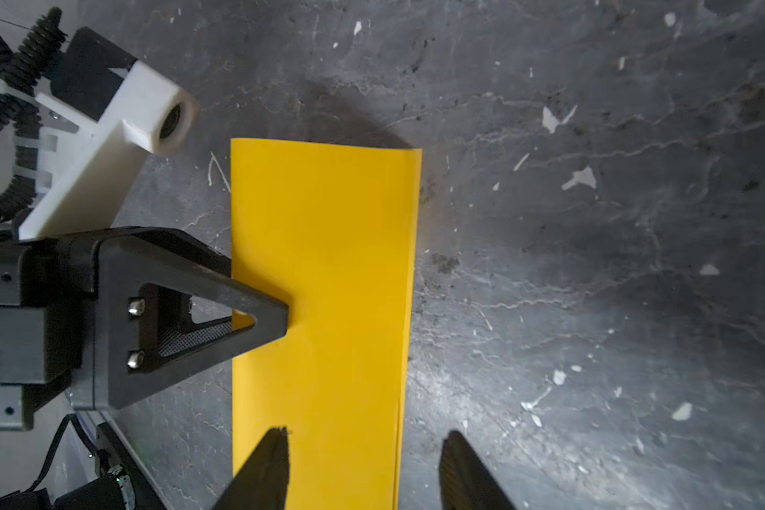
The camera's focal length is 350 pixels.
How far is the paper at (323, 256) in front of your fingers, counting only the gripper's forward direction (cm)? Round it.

approx. 9 cm

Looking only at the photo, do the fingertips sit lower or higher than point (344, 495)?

higher

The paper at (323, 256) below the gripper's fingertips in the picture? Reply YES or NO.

NO

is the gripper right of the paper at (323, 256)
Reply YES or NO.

YES

